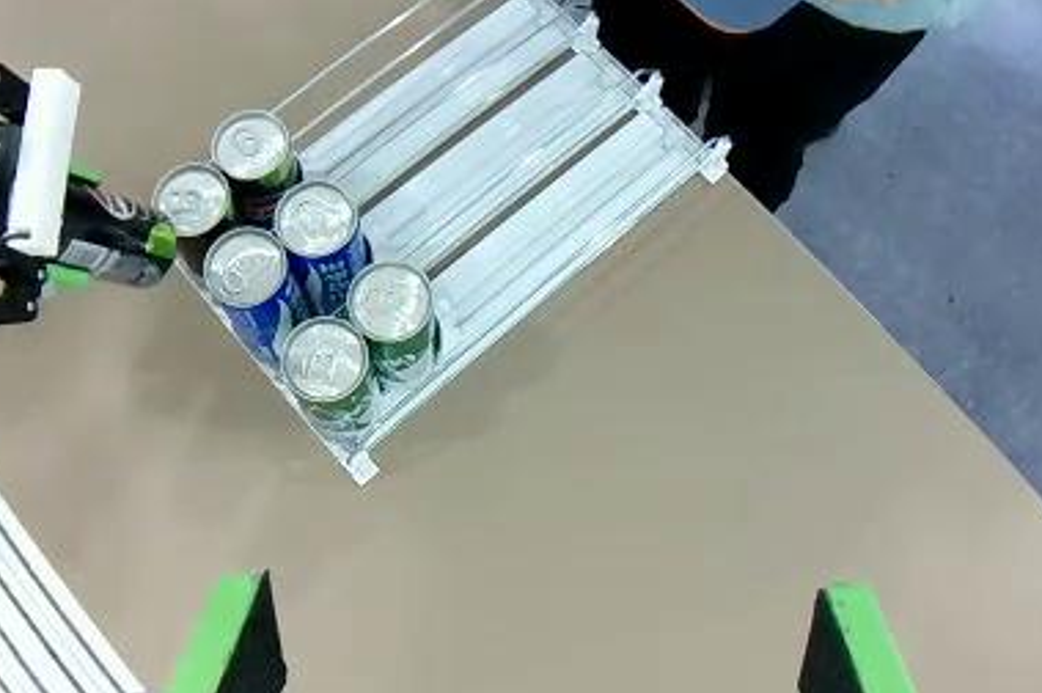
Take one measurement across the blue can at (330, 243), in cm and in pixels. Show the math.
True span ≈ 4.8 cm
Opposite edges: (292, 261), (362, 229)
Span in pixels = √((362 − 292)² + (261 − 229)²) = 77 px
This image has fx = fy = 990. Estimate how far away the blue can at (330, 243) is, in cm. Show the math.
Depth = focal length × true span ÷ span in pixels = 990 × 4.8 ÷ 77 = 61.7 cm
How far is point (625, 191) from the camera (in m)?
0.765
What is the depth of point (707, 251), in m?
0.758
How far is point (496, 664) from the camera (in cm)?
66.3
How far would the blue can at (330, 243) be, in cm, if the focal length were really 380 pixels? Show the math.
Depth = focal length × true span ÷ span in pixels = 380 × 4.8 ÷ 77 = 23.7 cm
